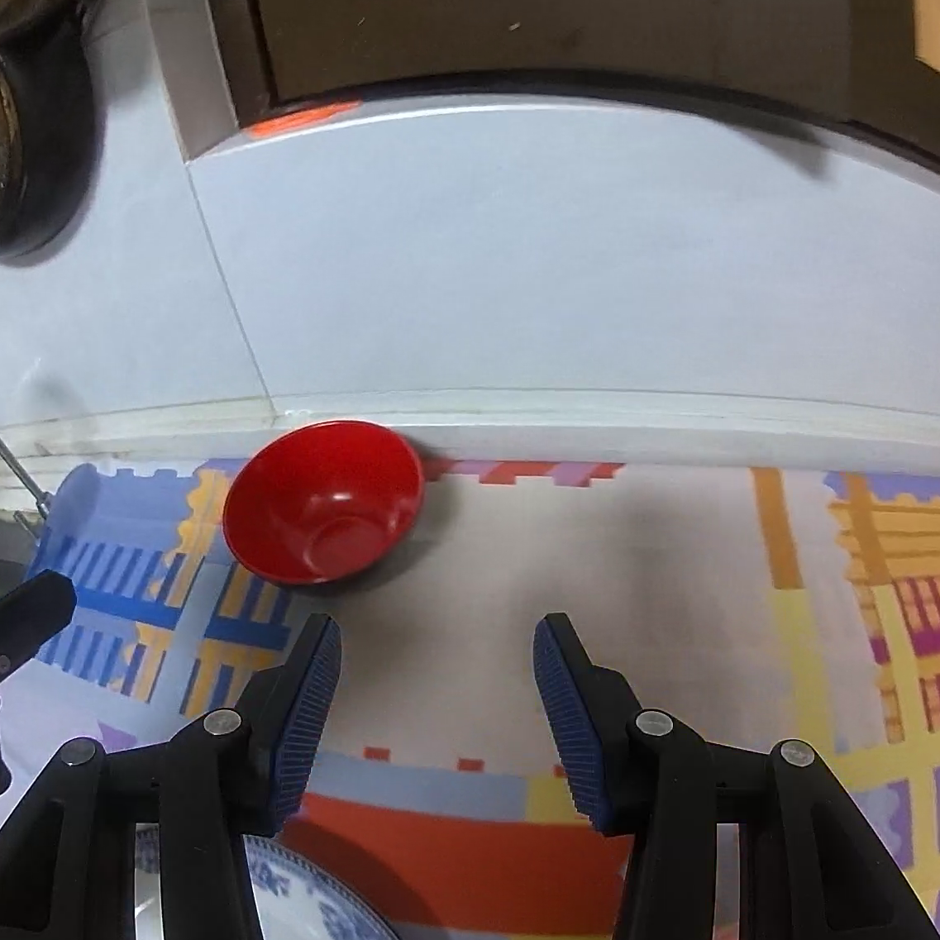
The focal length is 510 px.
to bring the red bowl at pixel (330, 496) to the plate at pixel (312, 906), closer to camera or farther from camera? closer
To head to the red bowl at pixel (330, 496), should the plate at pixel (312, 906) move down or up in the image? up
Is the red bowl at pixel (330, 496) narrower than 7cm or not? No.
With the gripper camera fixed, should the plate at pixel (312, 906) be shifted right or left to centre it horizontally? right
